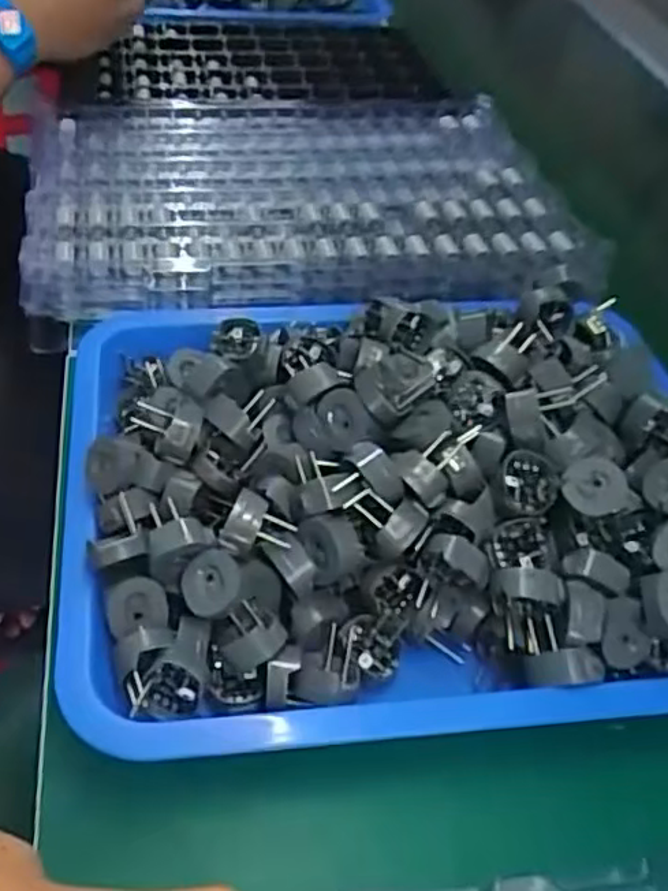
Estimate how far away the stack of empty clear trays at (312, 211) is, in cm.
55.6
